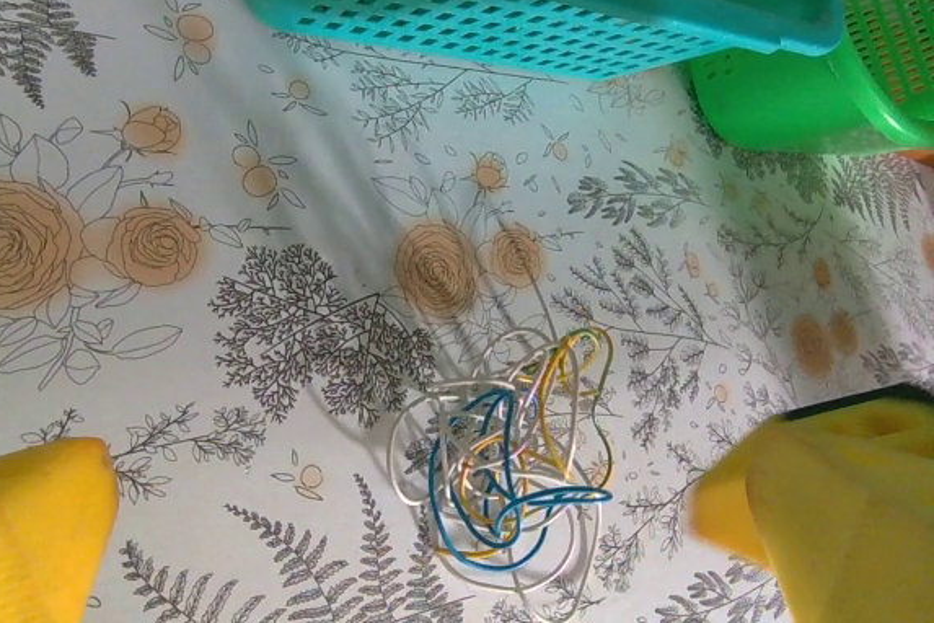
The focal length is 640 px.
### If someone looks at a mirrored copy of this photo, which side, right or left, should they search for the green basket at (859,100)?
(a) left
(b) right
a

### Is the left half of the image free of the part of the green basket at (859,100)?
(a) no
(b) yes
b

